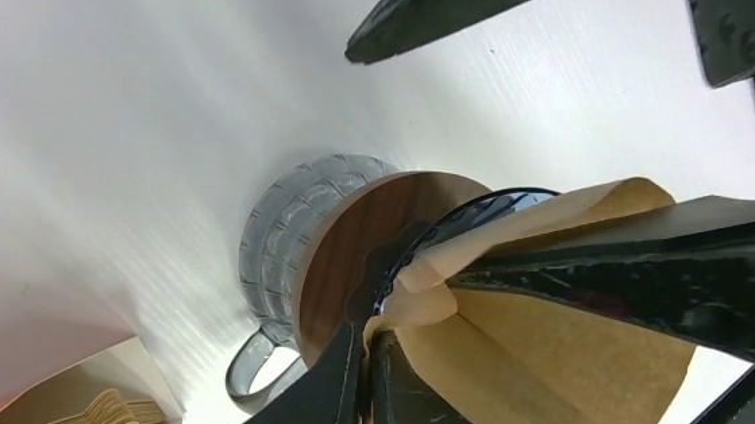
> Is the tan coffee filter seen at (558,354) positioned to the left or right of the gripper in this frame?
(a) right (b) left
a
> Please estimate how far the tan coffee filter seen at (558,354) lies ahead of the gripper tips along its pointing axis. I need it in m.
0.006 metres
